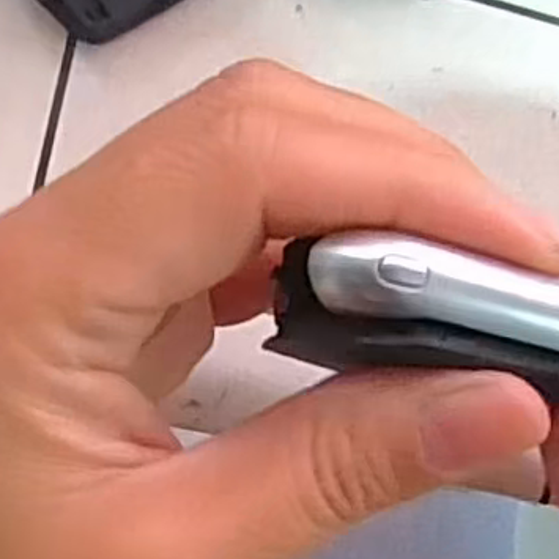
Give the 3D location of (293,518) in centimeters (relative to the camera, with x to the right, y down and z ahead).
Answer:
(0.2, 3.0, 11.5)

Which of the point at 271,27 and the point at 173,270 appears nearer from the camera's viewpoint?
the point at 173,270

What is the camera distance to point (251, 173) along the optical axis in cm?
10.8

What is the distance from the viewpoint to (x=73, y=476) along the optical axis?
11.5 centimetres

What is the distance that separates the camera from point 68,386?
0.11m

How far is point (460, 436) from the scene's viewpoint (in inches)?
4.47

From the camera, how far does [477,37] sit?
0.21 metres

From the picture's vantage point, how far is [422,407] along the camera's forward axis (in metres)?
0.11

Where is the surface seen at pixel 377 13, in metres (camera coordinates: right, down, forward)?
(0.021, -0.057, 0.205)

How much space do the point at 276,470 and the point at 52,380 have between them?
3.0cm

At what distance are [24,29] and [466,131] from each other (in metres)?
0.10

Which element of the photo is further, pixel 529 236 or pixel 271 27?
pixel 271 27

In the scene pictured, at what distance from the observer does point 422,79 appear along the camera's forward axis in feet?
0.68

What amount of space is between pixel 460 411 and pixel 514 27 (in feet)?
0.42

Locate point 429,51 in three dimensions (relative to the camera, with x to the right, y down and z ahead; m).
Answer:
(0.032, -0.049, 0.207)

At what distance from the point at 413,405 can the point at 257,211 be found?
30 millimetres

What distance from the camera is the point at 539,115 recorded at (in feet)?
0.70

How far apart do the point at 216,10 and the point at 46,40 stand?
0.116 ft

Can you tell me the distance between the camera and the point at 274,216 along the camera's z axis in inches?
4.36

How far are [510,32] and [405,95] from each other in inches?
1.16
